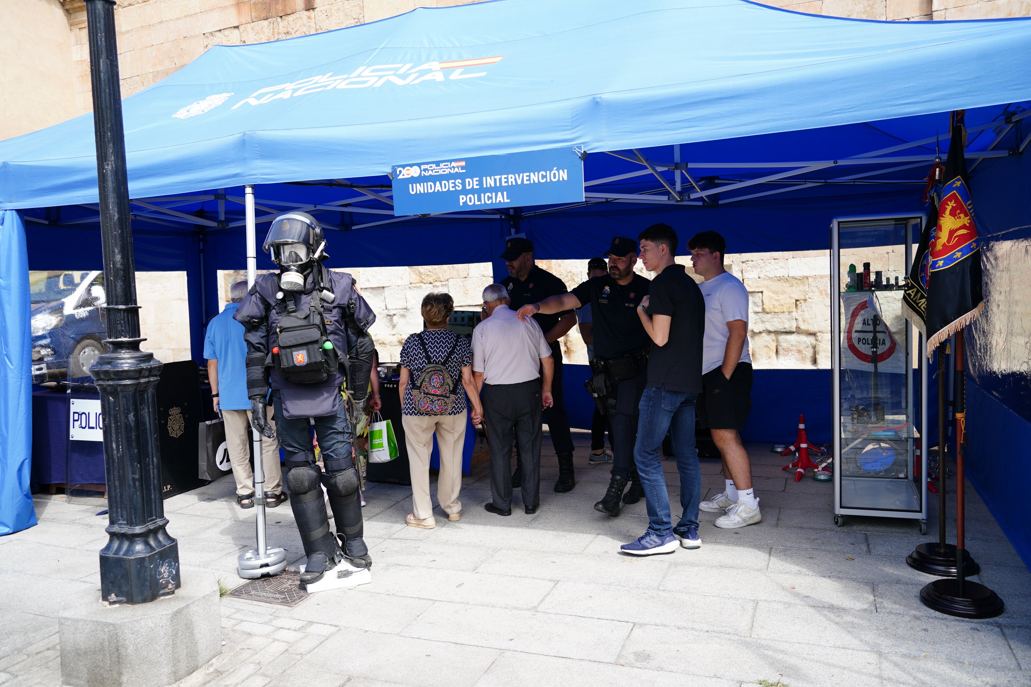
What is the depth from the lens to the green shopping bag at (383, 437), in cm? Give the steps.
Edges: (379, 413), (379, 463)
Physical size parallel to the image plane ≈ 33.4 cm
Size in the image = 463 - 413 = 50 px
Focal length ≈ 750 px
Distance = focal length * physical size / size in the image = 750 * 33.4 / 50 = 501.0 cm
